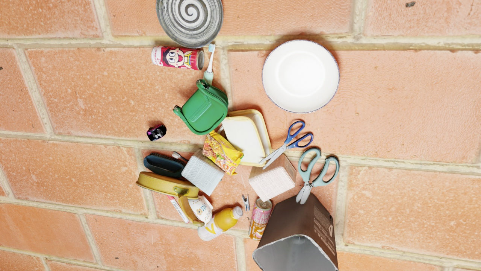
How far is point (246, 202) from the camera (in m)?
1.115
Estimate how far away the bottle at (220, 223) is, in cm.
117.0
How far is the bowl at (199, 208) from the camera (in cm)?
115.0
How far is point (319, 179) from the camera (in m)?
0.970
